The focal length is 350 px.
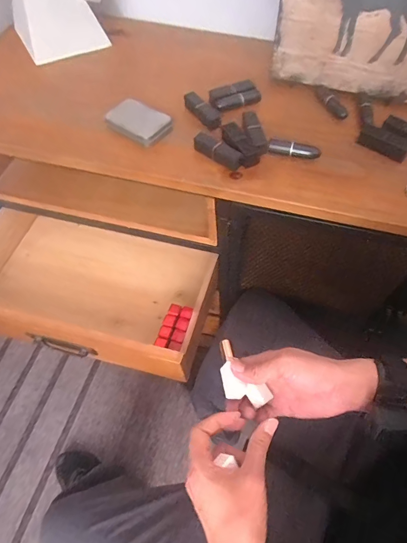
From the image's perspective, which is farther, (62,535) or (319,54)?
(319,54)

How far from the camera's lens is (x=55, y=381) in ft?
3.866

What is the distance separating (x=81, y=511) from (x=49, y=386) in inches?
28.53

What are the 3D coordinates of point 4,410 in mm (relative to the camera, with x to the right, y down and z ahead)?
(-623, 444, 1168)

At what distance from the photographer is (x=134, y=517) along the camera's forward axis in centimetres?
49.2

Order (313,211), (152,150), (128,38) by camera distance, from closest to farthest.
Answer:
1. (313,211)
2. (152,150)
3. (128,38)

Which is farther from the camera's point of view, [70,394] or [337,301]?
[70,394]

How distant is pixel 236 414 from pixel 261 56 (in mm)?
668

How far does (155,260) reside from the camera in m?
0.771

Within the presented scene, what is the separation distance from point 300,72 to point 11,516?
4.208 feet

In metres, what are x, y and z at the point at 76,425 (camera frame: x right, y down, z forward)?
(-0.385, 0.473, 1.107)

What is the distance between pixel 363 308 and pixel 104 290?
0.542 metres

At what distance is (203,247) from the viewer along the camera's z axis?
674 mm

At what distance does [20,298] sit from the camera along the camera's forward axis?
0.743 metres

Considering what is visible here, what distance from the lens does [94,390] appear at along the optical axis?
1.164 metres

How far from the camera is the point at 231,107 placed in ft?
1.903

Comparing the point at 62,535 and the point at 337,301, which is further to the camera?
the point at 337,301

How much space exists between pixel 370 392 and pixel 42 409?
108.3 cm

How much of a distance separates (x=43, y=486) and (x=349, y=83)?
124.2 cm

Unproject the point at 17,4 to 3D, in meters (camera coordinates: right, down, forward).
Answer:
(-0.318, -0.461, 0.669)

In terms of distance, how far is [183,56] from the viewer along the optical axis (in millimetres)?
664

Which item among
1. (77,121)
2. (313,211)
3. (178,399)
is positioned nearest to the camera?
(313,211)

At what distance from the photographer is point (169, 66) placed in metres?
0.651
